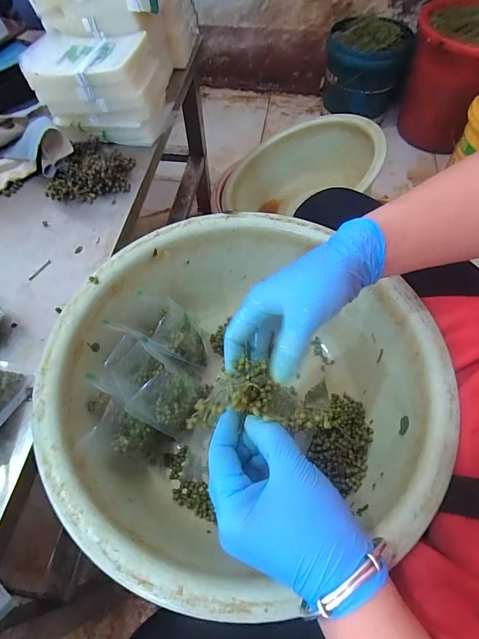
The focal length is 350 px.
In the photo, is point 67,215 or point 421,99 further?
point 421,99

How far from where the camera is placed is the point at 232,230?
426mm

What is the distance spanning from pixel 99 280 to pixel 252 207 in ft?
2.38

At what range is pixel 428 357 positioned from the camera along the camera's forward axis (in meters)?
0.34

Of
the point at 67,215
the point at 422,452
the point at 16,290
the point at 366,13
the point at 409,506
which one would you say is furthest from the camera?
the point at 366,13

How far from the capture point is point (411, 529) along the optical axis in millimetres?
262

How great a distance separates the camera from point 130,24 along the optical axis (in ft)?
1.61

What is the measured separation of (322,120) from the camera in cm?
86.3

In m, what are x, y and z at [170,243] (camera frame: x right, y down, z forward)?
(-0.082, -0.090, 0.419)

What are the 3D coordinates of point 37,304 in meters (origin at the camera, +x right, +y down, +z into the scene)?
(-0.220, -0.016, 0.383)

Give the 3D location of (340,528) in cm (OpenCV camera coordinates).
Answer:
(6.0, 12.4, 21.0)

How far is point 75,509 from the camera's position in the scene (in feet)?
0.90

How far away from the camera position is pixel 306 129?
87.9 centimetres

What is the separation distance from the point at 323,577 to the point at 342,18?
1.53 meters

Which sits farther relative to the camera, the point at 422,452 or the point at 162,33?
the point at 162,33

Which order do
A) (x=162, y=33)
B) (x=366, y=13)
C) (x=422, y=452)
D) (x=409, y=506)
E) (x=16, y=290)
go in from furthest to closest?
1. (x=366, y=13)
2. (x=162, y=33)
3. (x=16, y=290)
4. (x=422, y=452)
5. (x=409, y=506)

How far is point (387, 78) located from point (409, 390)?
45.37 inches

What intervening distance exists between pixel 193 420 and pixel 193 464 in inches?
5.60

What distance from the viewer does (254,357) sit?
0.32 meters

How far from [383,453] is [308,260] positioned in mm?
224

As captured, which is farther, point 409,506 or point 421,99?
point 421,99

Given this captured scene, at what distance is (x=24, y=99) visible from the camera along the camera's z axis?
0.55 meters

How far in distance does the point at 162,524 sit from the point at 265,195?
882mm
